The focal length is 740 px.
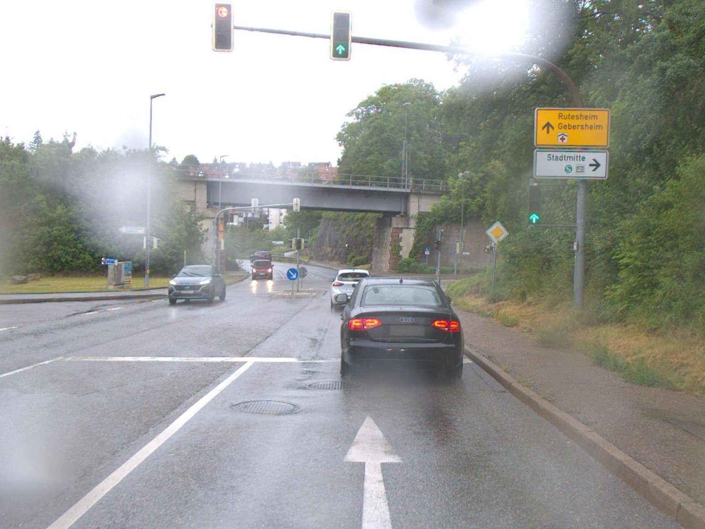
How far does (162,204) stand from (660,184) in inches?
1977

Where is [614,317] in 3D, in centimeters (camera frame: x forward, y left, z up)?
(1532, -547, -105)

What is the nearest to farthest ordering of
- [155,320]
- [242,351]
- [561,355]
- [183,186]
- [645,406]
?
[645,406] → [561,355] → [242,351] → [155,320] → [183,186]

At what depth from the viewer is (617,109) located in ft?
62.8

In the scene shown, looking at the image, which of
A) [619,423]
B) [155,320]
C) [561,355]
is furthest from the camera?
[155,320]

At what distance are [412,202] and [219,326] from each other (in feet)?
188

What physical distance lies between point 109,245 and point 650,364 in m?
50.9

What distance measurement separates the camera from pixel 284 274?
118ft

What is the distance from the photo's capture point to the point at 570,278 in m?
18.5

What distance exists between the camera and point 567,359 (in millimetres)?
12198

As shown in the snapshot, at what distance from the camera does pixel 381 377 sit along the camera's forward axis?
10479 millimetres

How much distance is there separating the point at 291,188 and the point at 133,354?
61.6 metres

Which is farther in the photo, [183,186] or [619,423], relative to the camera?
[183,186]

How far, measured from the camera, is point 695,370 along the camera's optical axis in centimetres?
981

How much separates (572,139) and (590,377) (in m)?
7.30

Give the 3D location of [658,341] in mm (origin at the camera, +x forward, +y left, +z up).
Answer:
(12089, -5053, -1204)

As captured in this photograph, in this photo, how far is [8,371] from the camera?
435 inches

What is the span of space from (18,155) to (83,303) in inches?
1480

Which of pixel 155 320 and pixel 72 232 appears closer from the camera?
pixel 155 320

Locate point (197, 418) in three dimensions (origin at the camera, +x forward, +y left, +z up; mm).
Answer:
(7627, 1570, -1491)

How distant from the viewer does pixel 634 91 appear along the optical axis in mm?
15726

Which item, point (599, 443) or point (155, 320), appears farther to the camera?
point (155, 320)

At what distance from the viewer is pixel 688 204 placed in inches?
505
